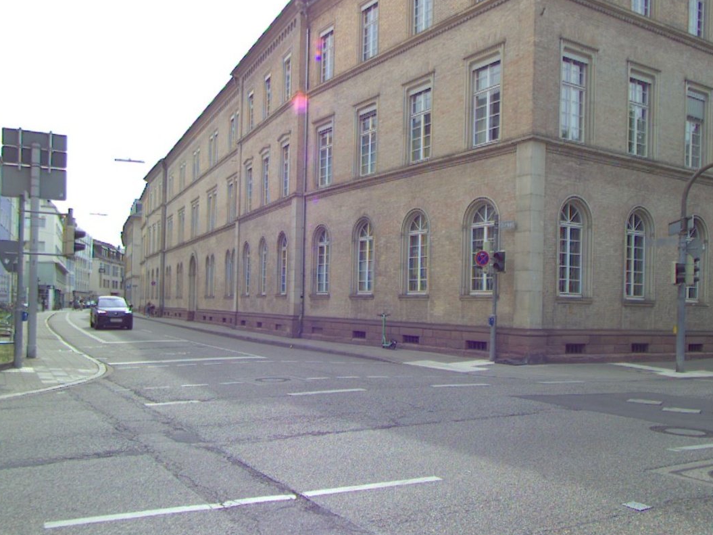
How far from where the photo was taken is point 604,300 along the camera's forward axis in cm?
2046

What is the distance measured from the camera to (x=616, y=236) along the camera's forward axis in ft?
68.3

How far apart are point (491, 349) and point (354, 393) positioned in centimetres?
948

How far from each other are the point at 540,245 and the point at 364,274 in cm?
790

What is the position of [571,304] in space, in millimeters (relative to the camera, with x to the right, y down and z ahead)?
(6115, 1018, 19558)

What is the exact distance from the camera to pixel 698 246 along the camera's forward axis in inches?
923

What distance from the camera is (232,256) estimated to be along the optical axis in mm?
36746

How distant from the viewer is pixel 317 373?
1286cm

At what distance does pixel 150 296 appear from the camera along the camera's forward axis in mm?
63812

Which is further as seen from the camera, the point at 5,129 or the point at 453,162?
the point at 453,162

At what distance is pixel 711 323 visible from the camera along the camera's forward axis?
2374 centimetres

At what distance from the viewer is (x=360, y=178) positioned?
24938 mm

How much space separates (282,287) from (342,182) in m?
6.08

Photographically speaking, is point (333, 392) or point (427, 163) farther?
point (427, 163)

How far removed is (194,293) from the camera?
4731cm

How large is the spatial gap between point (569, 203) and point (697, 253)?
6455 millimetres

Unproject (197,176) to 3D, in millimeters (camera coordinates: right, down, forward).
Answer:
(-11523, -6278, 47504)

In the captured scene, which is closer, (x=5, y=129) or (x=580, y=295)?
(x=5, y=129)

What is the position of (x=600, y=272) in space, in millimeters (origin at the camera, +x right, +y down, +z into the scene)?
(7190, 170, 20332)

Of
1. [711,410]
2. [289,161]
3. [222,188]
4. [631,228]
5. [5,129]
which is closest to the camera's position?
[711,410]

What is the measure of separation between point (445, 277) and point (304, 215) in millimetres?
9157

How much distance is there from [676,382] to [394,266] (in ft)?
35.8

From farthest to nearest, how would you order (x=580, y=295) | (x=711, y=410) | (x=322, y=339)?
1. (x=322, y=339)
2. (x=580, y=295)
3. (x=711, y=410)
